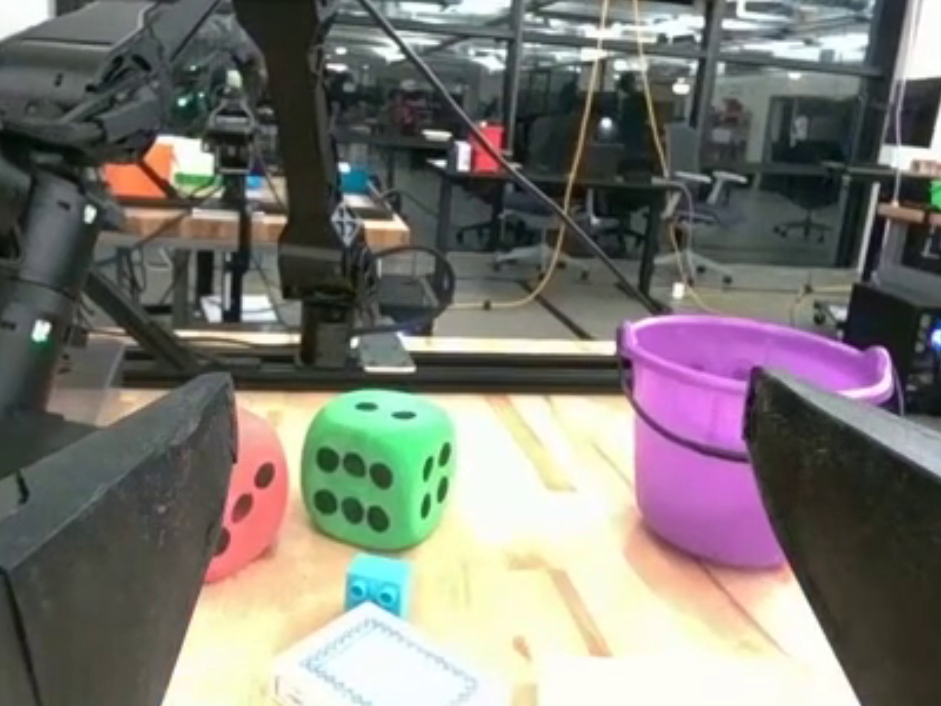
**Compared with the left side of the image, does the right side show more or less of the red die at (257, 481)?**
less

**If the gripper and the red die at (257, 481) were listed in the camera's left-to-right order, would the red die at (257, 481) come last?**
no

